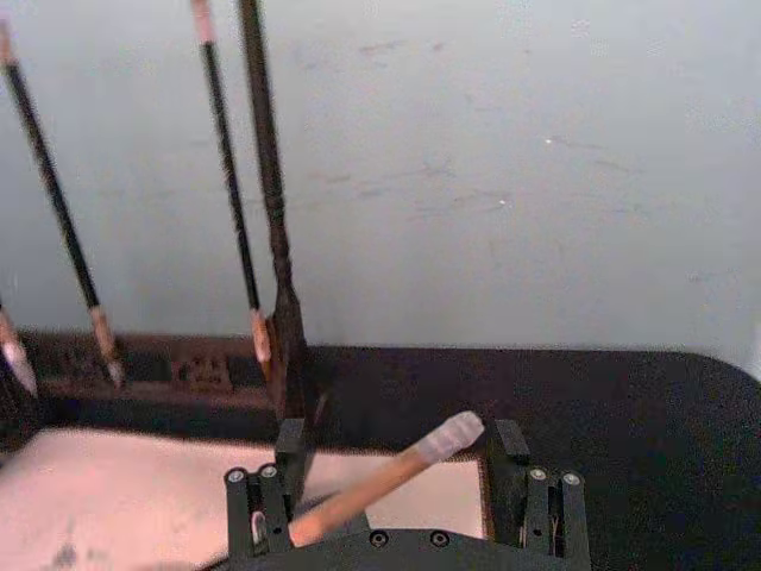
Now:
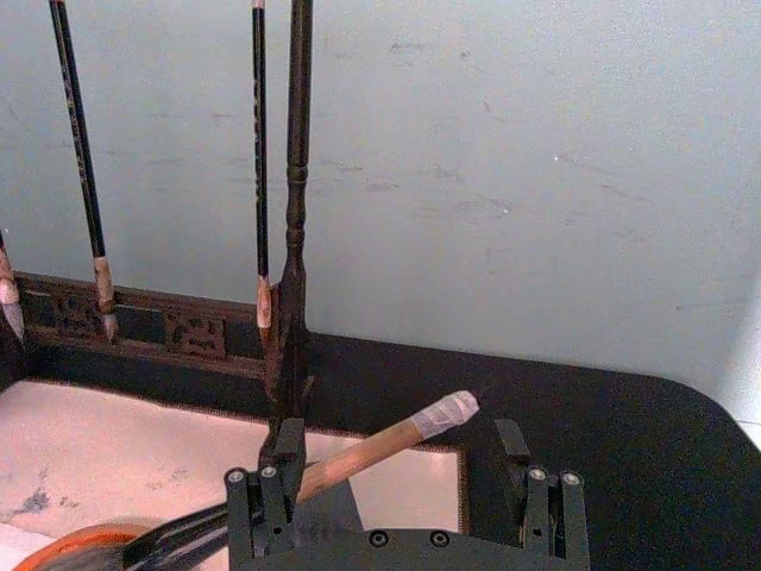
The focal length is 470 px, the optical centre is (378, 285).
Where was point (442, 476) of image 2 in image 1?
[461, 485]
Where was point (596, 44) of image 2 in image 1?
[574, 17]
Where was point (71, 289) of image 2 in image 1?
[74, 342]
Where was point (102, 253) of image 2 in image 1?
[96, 303]
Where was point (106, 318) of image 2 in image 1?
[111, 365]
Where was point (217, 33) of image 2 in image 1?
[184, 62]
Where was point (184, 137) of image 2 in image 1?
[169, 169]
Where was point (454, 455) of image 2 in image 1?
[474, 463]
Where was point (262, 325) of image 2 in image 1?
[262, 357]
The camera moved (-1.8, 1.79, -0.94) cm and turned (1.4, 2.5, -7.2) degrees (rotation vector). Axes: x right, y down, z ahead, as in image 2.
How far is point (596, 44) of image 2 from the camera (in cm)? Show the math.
Match in image 1: (574, 17)
Lens distortion: small
With the camera's turn undone = (574, 17) rotated by (-1.4, -2.5, 7.2) degrees = (578, 61)
Parallax in x = 578 - 596 = -18 px
Pixels from centre = 578 - 378 = 200 px
Depth = (focal length * move right - pixels from centre * move ahead) / parallax = (470 * (-1.8) - 200 * (-0.94)) / (-18) = (-846 - (-188)) / (-18) = -658 / (-18) = 36.6 cm
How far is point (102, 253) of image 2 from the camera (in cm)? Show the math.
Match in image 1: (96, 303)
Lens distortion: small
With the camera's turn undone = (96, 303) rotated by (-1.4, -2.5, 7.2) degrees = (67, 277)
Parallax in x = 67 - 102 = -35 px
Pixels from centre = 67 - 378 = -311 px
Depth = (focal length * move right - pixels from centre * move ahead) / parallax = (470 * (-1.8) - (-311) * (-0.94)) / (-35) = (-846 - 292.34) / (-35) = -1138.34 / (-35) = 32.5 cm
